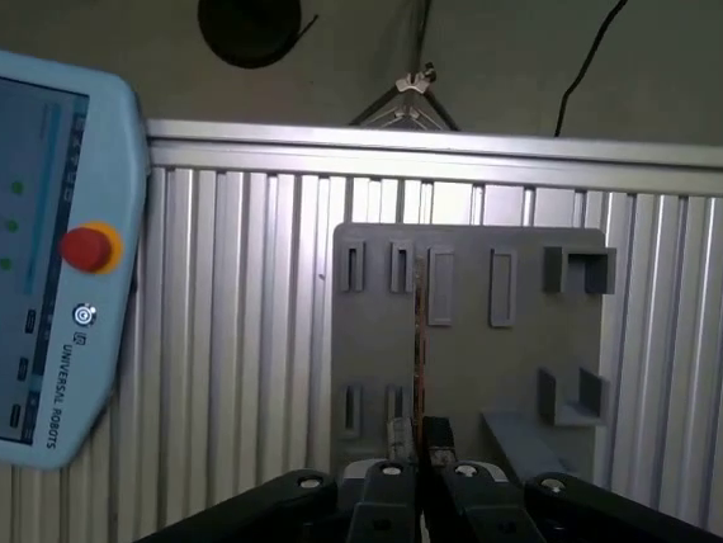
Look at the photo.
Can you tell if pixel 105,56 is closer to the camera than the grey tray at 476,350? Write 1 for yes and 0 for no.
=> 0
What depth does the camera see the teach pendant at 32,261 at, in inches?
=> ~14.5 in
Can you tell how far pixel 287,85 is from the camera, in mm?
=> ~1205 mm
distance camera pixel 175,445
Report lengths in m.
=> ~0.400 m
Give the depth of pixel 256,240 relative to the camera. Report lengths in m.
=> ~0.391 m
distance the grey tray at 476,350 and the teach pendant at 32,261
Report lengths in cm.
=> ~33.4 cm
